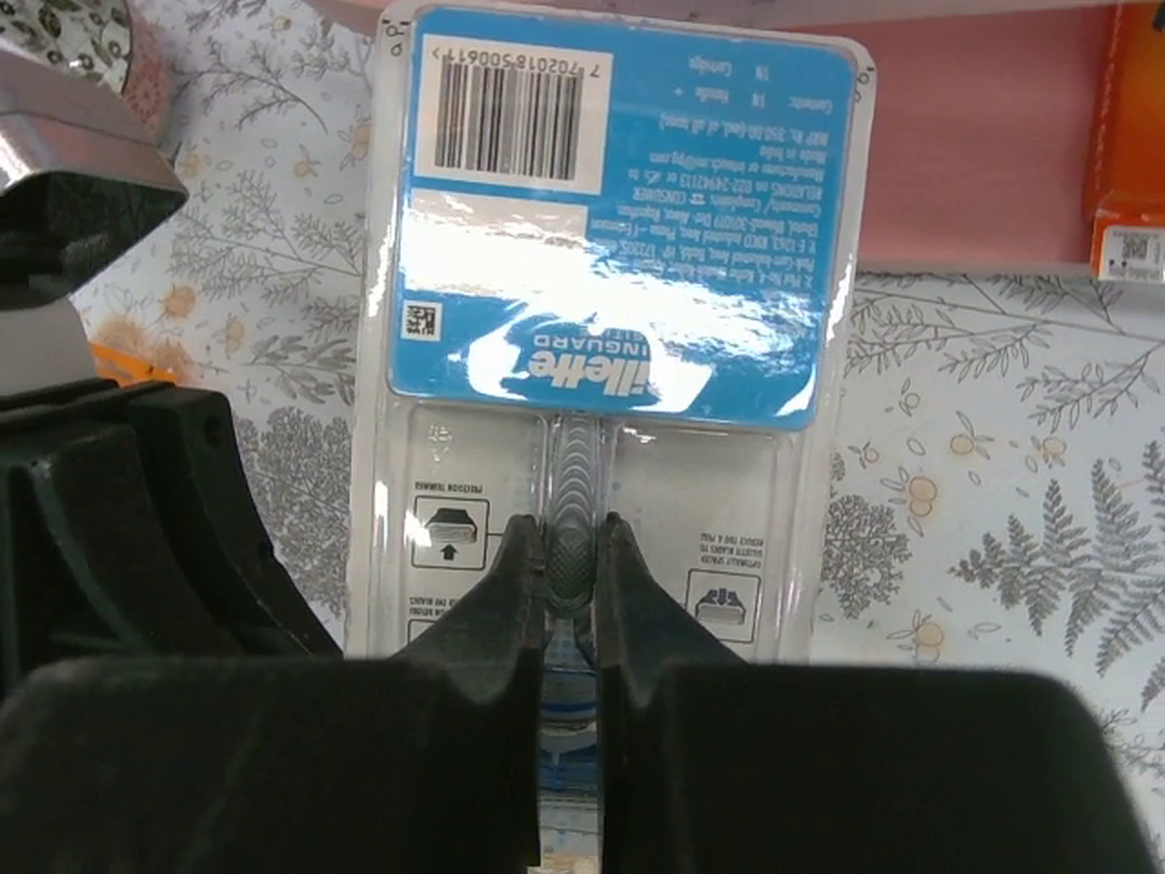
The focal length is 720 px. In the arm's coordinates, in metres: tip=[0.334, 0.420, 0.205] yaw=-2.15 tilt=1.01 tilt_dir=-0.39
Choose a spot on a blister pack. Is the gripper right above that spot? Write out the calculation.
Blister pack: pixel (616, 201)
Going straight down, the gripper lands at: (581, 536)
Gap right in the image ≈ 0.015 m
Gap up in the image ≈ 0.061 m
Image right, in the arm's axes = (cos(yaw), sin(yaw)) = (cos(-2.15), sin(-2.15)) = (-0.547, -0.837)
Image up, in the arm's axes = (-sin(yaw), cos(yaw)) = (0.837, -0.547)
Move = gap right * image right + gap up * image up = 0.015 * (-0.547, -0.837) + 0.061 * (0.837, -0.547) = (0.043, -0.046) m
Target = tip + move = (0.334, 0.420) + (0.043, -0.046) = (0.377, 0.374) m
Length of the move = sqrt(0.043^2 + (-0.046)^2) = 0.063 m
Lined up (within 0.02 m)? 0.063 >= 0.02, so no
